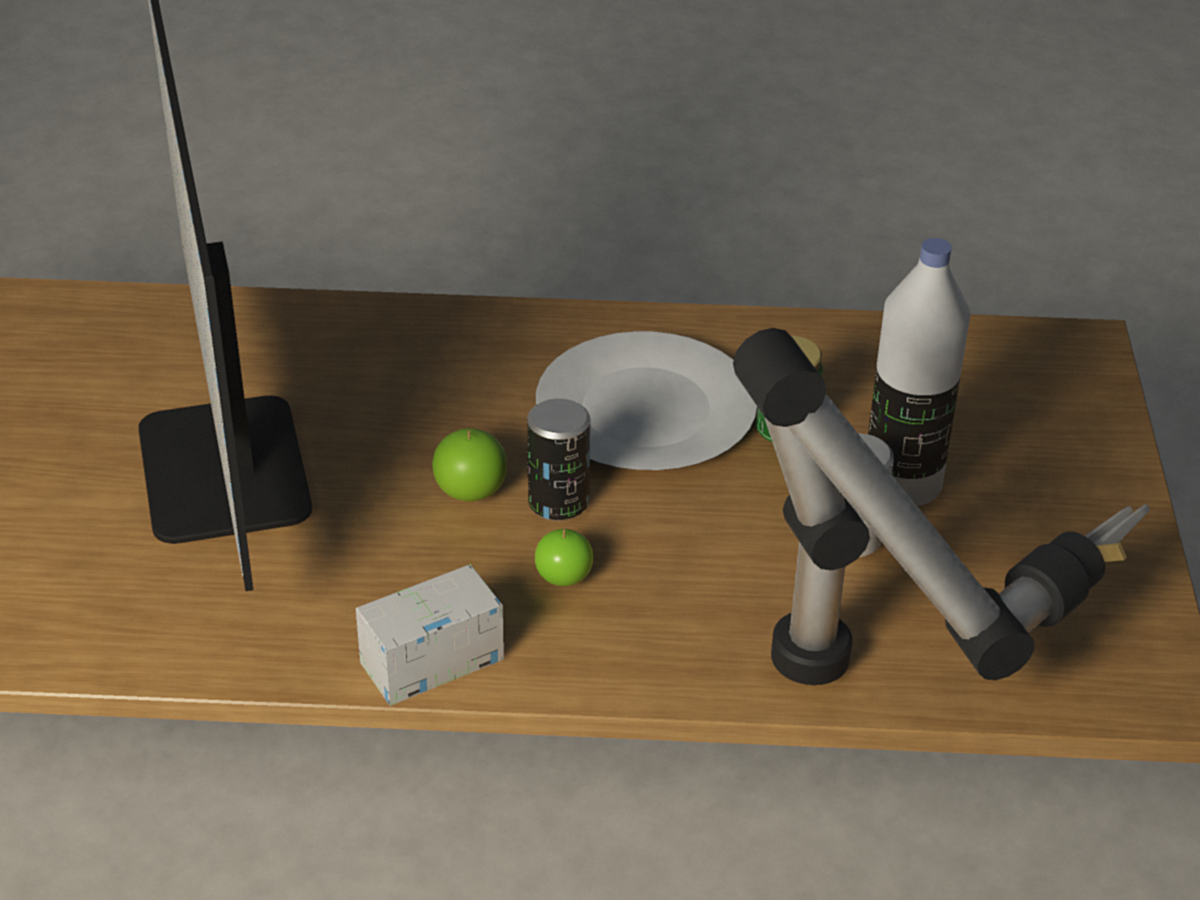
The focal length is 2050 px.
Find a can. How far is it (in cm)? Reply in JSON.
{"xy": [558, 459], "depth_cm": 214.0}
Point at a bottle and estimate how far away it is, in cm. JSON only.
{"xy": [920, 371], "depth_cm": 210.9}
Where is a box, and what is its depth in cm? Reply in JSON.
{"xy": [430, 634], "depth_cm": 196.3}
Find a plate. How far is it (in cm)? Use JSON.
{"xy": [652, 398], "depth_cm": 235.8}
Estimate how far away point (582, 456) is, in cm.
215.3
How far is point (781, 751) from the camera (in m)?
2.94
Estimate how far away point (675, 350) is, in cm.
241.5
